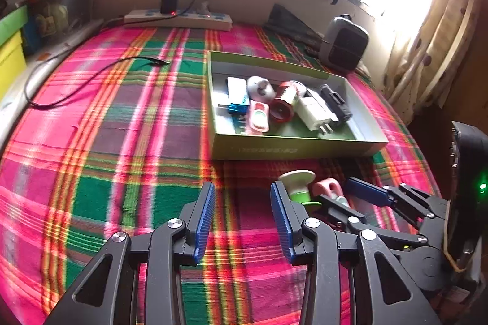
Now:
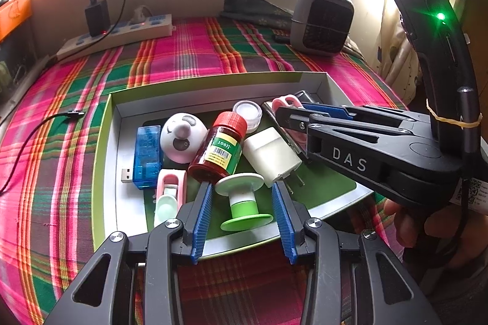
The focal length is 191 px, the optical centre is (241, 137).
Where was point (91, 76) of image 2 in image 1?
[166, 41]
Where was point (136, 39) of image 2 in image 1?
[201, 26]
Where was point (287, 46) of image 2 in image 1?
[315, 59]
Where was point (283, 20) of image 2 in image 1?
[313, 39]
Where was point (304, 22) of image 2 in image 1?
[331, 43]
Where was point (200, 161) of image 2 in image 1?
[279, 98]
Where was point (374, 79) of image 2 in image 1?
[379, 97]
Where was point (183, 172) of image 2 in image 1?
[266, 104]
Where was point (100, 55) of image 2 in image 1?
[168, 29]
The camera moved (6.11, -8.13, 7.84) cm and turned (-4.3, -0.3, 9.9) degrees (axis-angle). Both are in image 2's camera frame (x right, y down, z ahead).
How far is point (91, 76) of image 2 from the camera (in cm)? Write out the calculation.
In image 1: (166, 41)
Lens distortion: too large to triangulate
Estimated depth ≈ 21.5 cm
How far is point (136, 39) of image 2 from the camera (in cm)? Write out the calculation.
In image 1: (201, 26)
Lens distortion: too large to triangulate
Estimated depth ≈ 28.1 cm
